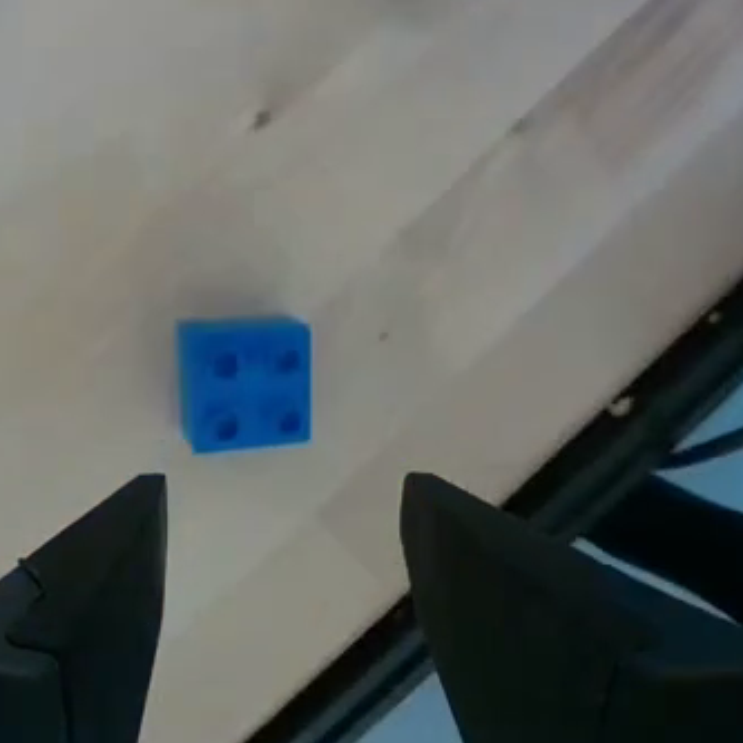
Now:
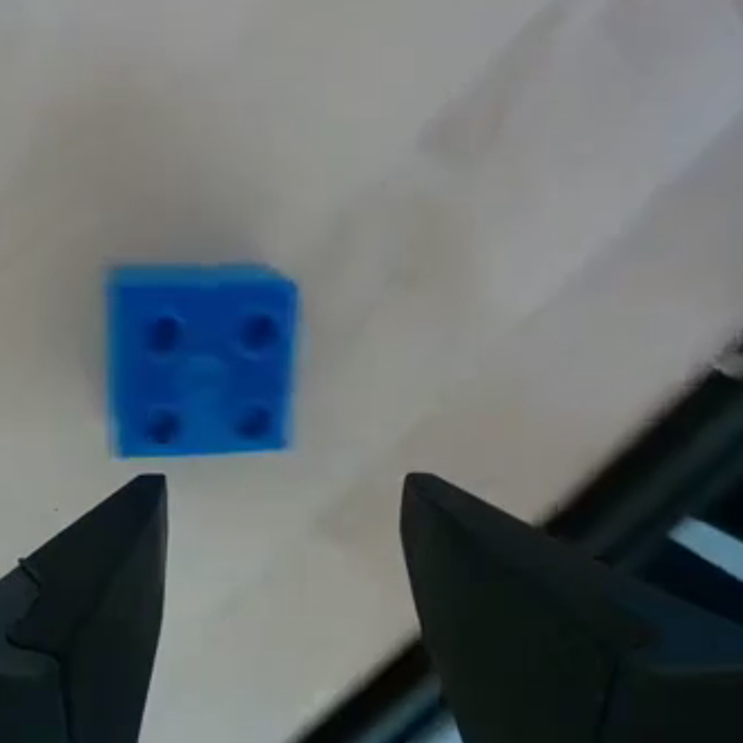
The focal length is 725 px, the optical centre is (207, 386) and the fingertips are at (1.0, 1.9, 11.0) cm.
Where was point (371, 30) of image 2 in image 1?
[365, 162]
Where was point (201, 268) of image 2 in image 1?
[243, 318]
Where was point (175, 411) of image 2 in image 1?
[233, 417]
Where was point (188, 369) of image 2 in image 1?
[240, 387]
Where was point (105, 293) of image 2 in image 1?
[177, 336]
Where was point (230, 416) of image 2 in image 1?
[272, 419]
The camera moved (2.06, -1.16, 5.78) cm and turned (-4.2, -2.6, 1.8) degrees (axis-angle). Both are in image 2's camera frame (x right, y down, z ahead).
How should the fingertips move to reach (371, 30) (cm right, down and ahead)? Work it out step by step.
In image 1: (365, 162)
Lens distortion: small
Corrected for the turn = (365, 162) rotated by (4.2, 2.6, -1.8) degrees = (396, 94)
Shift in y = 94 - 30 = 64 px
Pixels from centre = 94 - 386 = -292 px
Depth = (focal length · move down - pixels from centre · move ahead) / shift = (725 · (-1.16) - (-292) · 5.78) / 64 = (-841 - (-1687.76)) / 64 = 846.76 / 64 = 13.2 cm
Right of the camera = (x - centre x) · depth / focal length = (371 - 207) · 13.2 / 725 = 3.0 cm
Down from the camera = (y - centre y) · depth / focal length = (30 - 386) · 13.2 / 725 = -6.5 cm
From the fingertips = (right, down, depth) - fingertips = (3.0, -6.5, 13.2) - (1.0, 1.9, 11.0) = (2.0, -8.4, 2.2) cm
Between the fingers? no
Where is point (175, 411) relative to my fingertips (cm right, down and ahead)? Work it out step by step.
In image 1: (233, 417)
Lens distortion: small
Corrected for the turn = (233, 417) rotated by (4.2, 2.6, -1.8) degrees = (266, 362)
Shift in x = 266 - 175 = 91 px
Pixels from centre = 266 - 207 = 59 px
Depth = (focal length · move right - pixels from centre · move ahead) / shift = (725 · 2.06 - 59 · 5.78) / 91 = (1493.5 - 341.02) / 91 = 1152.48 / 91 = 12.7 cm
Right of the camera = (x - centre x) · depth / focal length = (175 - 207) · 12.7 / 725 = -0.6 cm
Down from the camera = (y - centre y) · depth / focal length = (411 - 386) · 12.7 / 725 = 0.4 cm
From the fingertips = (right, down, depth) - fingertips = (-0.6, 0.4, 12.7) - (1.0, 1.9, 11.0) = (-1.6, -1.5, 1.7) cm
Between the fingers? no
